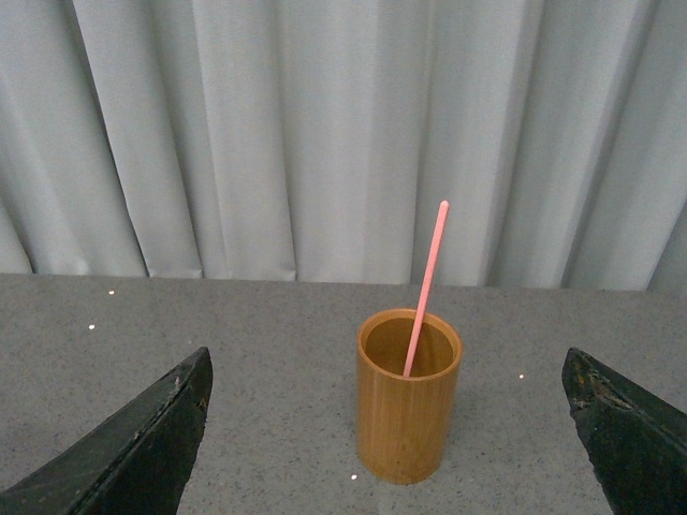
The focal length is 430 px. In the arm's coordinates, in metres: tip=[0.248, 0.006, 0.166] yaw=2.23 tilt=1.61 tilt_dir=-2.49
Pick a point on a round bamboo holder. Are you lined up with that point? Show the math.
Round bamboo holder: at (408, 403)
Where the gripper would land if lowered straight down: below the image
Gap right in the image ≈ 0.034 m
Gap up in the image ≈ 0.150 m
Image right, in the arm's axes = (cos(yaw), sin(yaw)) = (cos(2.23), sin(2.23)) = (-0.612, 0.790)
Image up, in the arm's axes = (-sin(yaw), cos(yaw)) = (-0.790, -0.612)
Move = gap right · image right + gap up · image up = 0.034 · (-0.612, 0.790) + 0.150 · (-0.790, -0.612) = (-0.139, -0.065) m
New position = tip + move = (0.248, 0.006) + (-0.139, -0.065) = (0.109, -0.059) m
Length of the move = √((-0.139)² + (-0.065)²) = 0.153 m
Lined up (within 0.02 m)? 0.153 ≥ 0.02, so no
